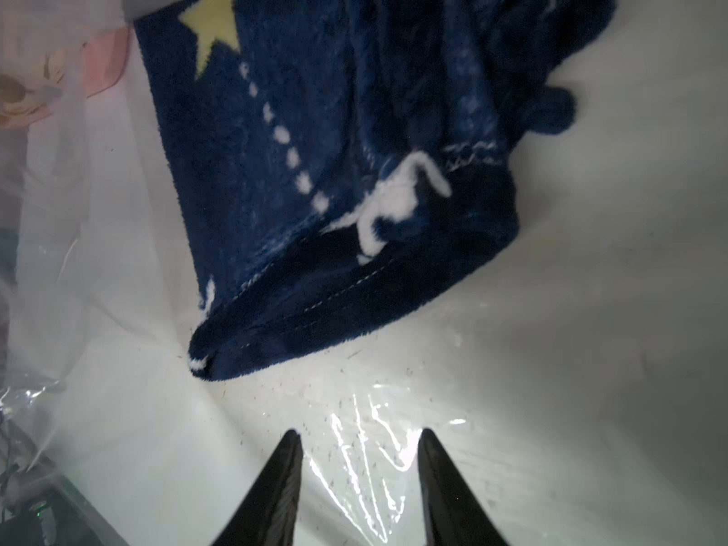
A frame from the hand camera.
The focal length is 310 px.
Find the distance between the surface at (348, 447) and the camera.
Roughly 16.7 cm from the viewpoint.
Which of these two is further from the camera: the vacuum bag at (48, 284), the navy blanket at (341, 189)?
Looks like the vacuum bag.
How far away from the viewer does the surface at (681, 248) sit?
Estimated at 10.9 cm.
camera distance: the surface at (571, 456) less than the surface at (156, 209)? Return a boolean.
True
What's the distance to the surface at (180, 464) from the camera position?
Somewhere near 23.5 cm.
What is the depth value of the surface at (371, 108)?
12.6 cm.
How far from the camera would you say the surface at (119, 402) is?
It's about 28.1 cm away.
